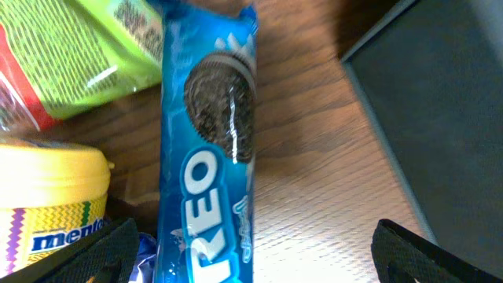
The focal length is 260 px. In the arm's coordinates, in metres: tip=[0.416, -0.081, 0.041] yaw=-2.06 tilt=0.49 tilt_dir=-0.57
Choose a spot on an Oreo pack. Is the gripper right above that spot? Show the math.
Oreo pack: pixel (205, 246)
Spot straight below the gripper: (250, 221)
Error right in the picture ≈ -0.018 m
Error up in the picture ≈ -0.009 m
Picture right, in the arm's axes = (cos(yaw), sin(yaw)) = (cos(-2.06), sin(-2.06)) = (-0.470, -0.883)
Picture up, in the arm's axes = (-sin(yaw), cos(yaw)) = (0.883, -0.470)
Move = error right × picture right + error up × picture up = -0.018 × (-0.470, -0.883) + (-0.009) × (0.883, -0.470) = (0.001, 0.020) m
New position = tip + move = (0.416, -0.081) + (0.001, 0.020) = (0.417, -0.061) m
Length of the move = √(0.001² + 0.020²) = 0.02002 m
Lined up (within 0.02 m)? 0.02002 ≥ 0.02, so no
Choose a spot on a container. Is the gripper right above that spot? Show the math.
Container: pixel (55, 173)
Spot straight below the gripper: (250, 221)
Error right in the picture ≈ -0.073 m
Error up in the picture ≈ 0.020 m
Picture right, in the arm's axes = (cos(yaw), sin(yaw)) = (cos(-2.06), sin(-2.06)) = (-0.470, -0.883)
Picture up, in the arm's axes = (-sin(yaw), cos(yaw)) = (0.883, -0.470)
Move = error right × picture right + error up × picture up = -0.073 × (-0.470, -0.883) + 0.020 × (0.883, -0.470) = (0.052, 0.055) m
New position = tip + move = (0.416, -0.081) + (0.052, 0.055) = (0.468, -0.026) m
Length of the move = √(0.052² + 0.055²) = 0.076 m
Lined up (within 0.02 m)? 0.076 ≥ 0.02, so no
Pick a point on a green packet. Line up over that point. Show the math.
Green packet: pixel (81, 45)
Spot straight below the gripper: (250, 221)
Error right in the picture ≈ -0.080 m
Error up in the picture ≈ 0.078 m
Picture right, in the arm's axes = (cos(yaw), sin(yaw)) = (cos(-2.06), sin(-2.06)) = (-0.470, -0.883)
Picture up, in the arm's axes = (-sin(yaw), cos(yaw)) = (0.883, -0.470)
Move = error right × picture right + error up × picture up = -0.080 × (-0.470, -0.883) + 0.078 × (0.883, -0.470) = (0.106, 0.034) m
New position = tip + move = (0.416, -0.081) + (0.106, 0.034) = (0.522, -0.047) m
Length of the move = √(0.106² + 0.034²) = 0.111 m
Lined up before moving (within 0.02 m)? 0.111 ≥ 0.02, so no
